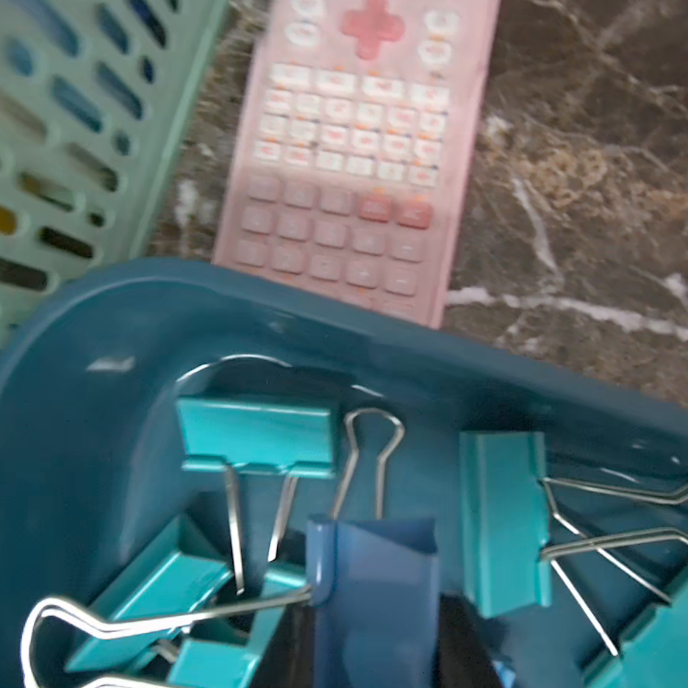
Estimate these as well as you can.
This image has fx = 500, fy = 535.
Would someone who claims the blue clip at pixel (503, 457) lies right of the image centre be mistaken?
no
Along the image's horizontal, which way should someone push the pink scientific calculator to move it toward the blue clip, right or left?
right
